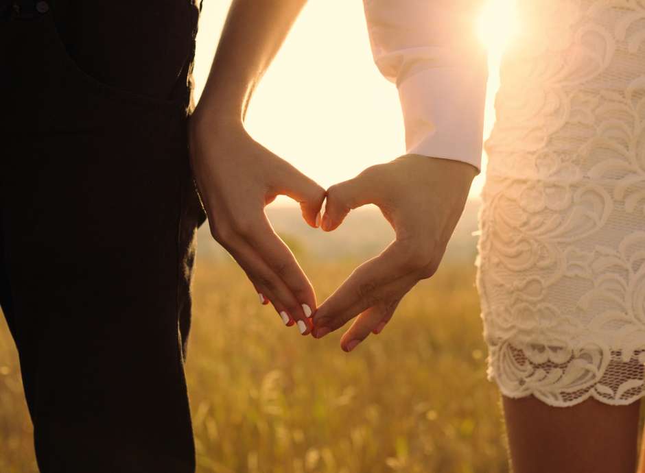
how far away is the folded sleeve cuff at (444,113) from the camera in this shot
approx. 29.6in
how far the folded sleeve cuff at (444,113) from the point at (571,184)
approx. 5.8in
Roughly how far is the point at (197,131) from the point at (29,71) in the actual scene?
approx. 4.9in
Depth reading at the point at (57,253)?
approx. 27.5in
